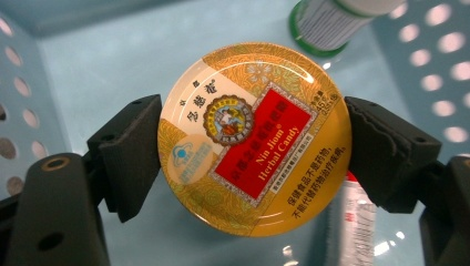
[request] What gripper opening do I need for the round yellow candy tin? [centimeters] Round it. Leave out the unit.
[reply] 6
